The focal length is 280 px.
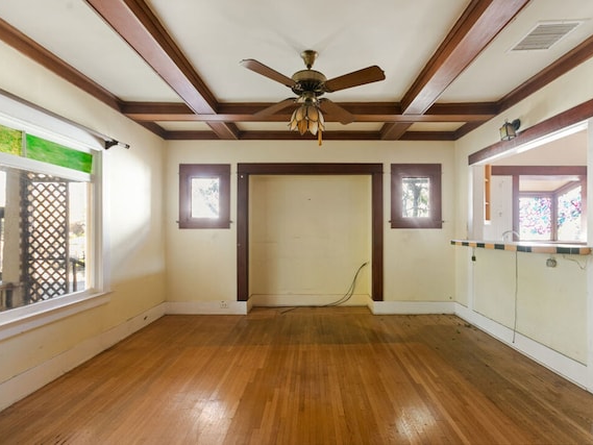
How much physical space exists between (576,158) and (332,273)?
4.78 m

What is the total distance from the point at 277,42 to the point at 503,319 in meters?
3.65

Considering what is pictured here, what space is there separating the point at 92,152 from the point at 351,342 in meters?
3.44

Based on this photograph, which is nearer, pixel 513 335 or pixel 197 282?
pixel 513 335

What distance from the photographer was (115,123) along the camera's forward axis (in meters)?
3.29

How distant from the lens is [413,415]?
6.19ft

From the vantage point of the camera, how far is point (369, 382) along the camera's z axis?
230 cm

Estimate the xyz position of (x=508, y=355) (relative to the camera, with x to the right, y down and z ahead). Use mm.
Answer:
(2130, 1339, 2713)

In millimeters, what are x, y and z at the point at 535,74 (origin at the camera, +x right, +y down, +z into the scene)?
(2237, -1387, 2513)

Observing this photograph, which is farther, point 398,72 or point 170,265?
point 170,265

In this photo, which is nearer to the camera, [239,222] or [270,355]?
[270,355]

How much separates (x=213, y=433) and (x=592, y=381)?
2827mm

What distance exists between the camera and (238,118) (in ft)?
11.0

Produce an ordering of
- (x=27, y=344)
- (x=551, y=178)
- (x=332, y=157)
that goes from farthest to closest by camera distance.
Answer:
1. (x=551, y=178)
2. (x=332, y=157)
3. (x=27, y=344)

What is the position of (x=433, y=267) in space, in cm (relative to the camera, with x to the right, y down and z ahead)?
(207, 67, 414)

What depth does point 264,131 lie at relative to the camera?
4.23 meters

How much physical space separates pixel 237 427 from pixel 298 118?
2.26 metres

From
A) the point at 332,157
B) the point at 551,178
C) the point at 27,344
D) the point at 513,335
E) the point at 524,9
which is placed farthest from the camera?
the point at 551,178

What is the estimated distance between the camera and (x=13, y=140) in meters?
2.24

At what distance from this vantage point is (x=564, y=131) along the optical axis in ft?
7.68

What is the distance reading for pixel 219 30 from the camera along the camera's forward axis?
2.10m

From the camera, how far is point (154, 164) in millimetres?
4084

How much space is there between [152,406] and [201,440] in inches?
22.8
